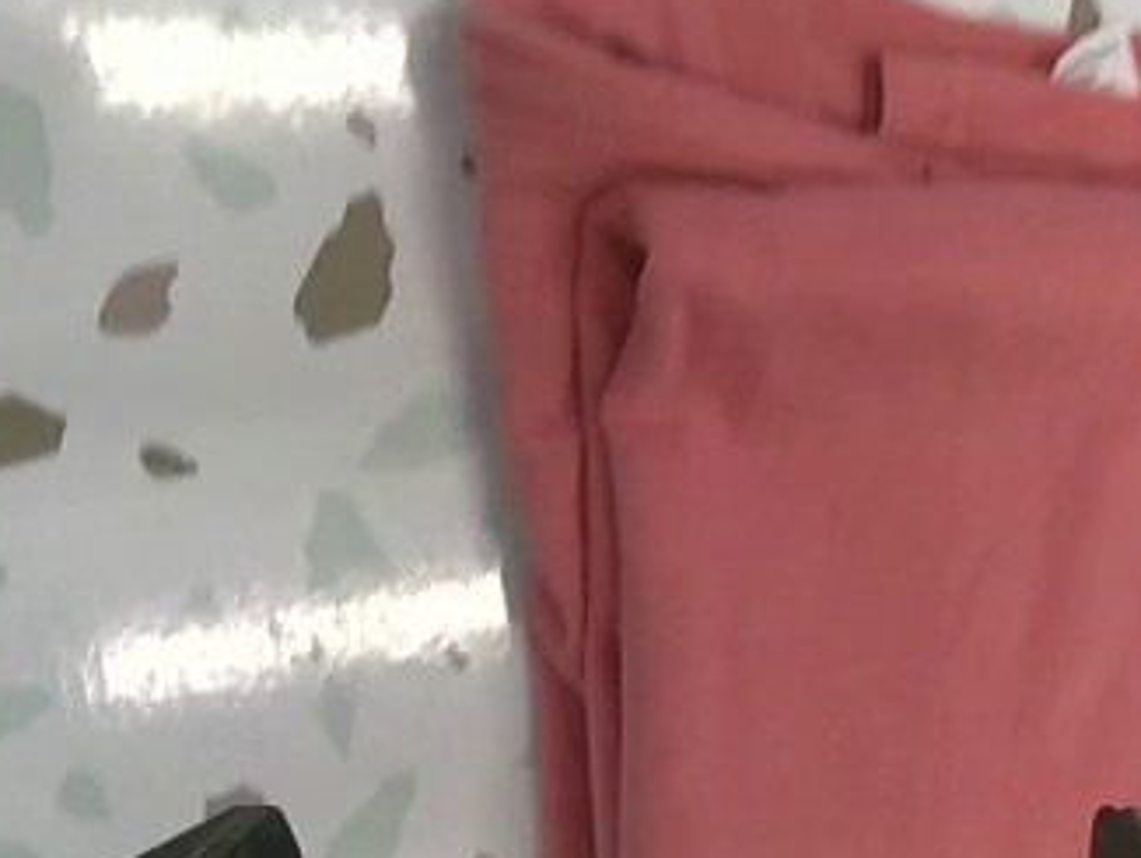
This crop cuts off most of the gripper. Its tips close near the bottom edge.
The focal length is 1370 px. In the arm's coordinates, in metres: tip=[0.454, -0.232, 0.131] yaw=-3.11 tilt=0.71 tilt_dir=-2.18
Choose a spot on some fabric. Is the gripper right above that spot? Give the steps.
Fabric: at (1013, 453)
Spot straight below the gripper: (422, 581)
Error right in the picture ≈ 0.104 m
Error up in the picture ≈ 0.021 m
Picture right, in the arm's axes = (cos(yaw), sin(yaw)) = (cos(-3.11), sin(-3.11)) = (-1.000, -0.032)
Picture up, in the arm's axes = (-sin(yaw), cos(yaw)) = (0.032, -1.000)
Move = error right * picture right + error up * picture up = 0.104 * (-1.000, -0.032) + 0.021 * (0.032, -1.000) = (-0.103, -0.024) m
Goal = tip + move = (0.454, -0.232) + (-0.103, -0.024) = (0.351, -0.256) m
Length of the move = sqrt((-0.103)^2 + (-0.024)^2) = 0.106 m
Lined up (within 0.02 m)? 0.106 >= 0.02, so no
